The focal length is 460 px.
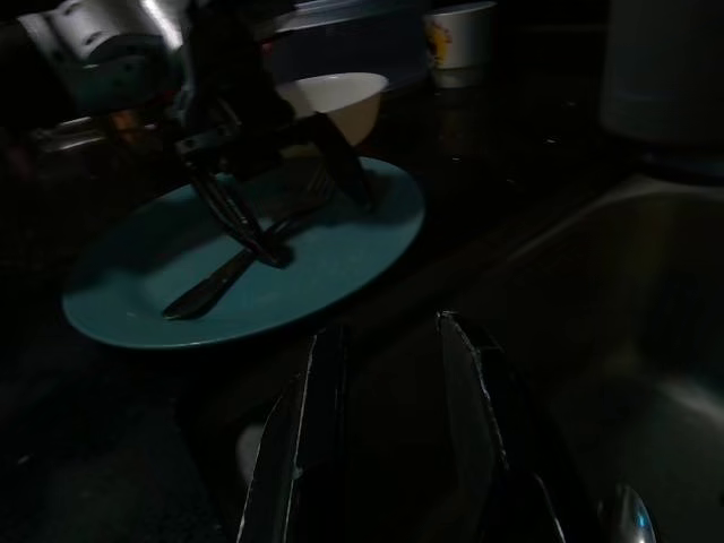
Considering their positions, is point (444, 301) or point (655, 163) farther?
point (655, 163)

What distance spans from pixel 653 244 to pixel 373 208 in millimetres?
225

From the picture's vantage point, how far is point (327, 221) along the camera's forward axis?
30.1 centimetres

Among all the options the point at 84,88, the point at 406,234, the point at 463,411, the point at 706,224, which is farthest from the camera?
the point at 706,224

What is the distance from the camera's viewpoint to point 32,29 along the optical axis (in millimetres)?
249

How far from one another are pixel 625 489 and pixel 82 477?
0.380m

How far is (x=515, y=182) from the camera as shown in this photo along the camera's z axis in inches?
12.73

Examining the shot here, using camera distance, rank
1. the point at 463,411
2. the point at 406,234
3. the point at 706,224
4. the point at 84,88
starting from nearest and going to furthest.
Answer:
the point at 463,411
the point at 406,234
the point at 84,88
the point at 706,224

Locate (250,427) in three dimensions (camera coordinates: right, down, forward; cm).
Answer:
(-5.0, 7.4, 21.0)

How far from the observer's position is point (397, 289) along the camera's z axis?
0.257 metres

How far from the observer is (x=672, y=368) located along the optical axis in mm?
383

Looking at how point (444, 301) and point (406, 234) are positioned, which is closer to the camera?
point (406, 234)

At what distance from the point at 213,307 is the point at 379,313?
9.0cm

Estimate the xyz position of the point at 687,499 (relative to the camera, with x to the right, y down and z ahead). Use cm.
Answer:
(24.5, 17.5, 34.1)

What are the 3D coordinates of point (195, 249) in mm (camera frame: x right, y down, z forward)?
(-110, -11, 304)

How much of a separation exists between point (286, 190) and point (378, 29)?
12.66 inches

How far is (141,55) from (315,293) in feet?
0.579

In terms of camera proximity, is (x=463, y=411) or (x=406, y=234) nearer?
(x=463, y=411)

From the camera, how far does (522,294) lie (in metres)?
0.316

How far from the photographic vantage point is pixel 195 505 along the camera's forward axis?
0.154 m

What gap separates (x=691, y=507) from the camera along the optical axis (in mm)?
337

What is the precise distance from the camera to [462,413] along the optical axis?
8.5cm
